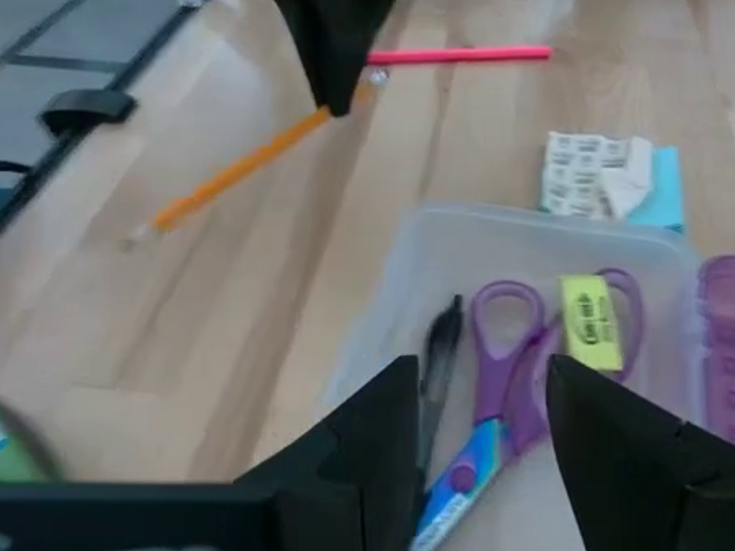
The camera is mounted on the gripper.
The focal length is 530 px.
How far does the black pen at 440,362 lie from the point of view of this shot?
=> ~22.4 centimeters
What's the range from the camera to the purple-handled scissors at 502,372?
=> ~21.2 centimeters
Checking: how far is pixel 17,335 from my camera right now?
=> ~27.1 centimeters
